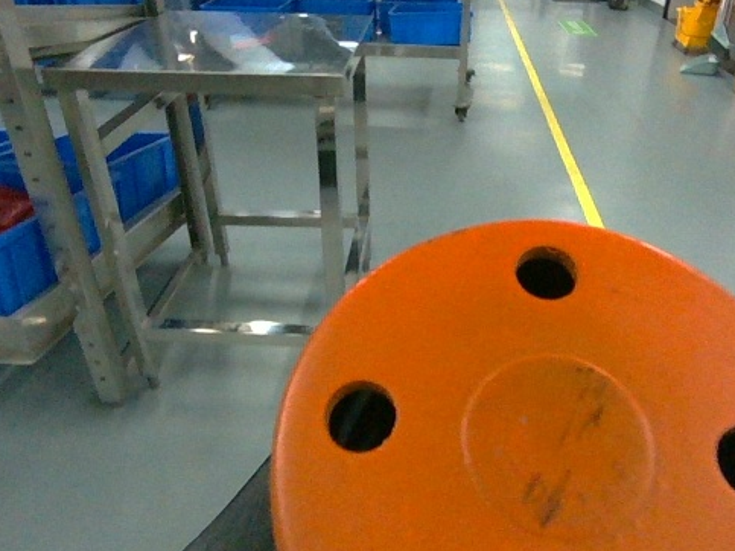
the surface at (588, 373) distance from lens = 3 inches
the surface at (394, 270) distance from lens = 3 inches
the surface at (620, 455) range from camera = 3 inches
viewer distance to the surface at (577, 429) = 3 inches
the surface at (691, 547)/the surface at (19, 337) farther from lens = the surface at (19, 337)
the surface at (19, 337) distance from the surface at (376, 500) = 53 inches
the surface at (376, 500) distance to camera = 3 inches
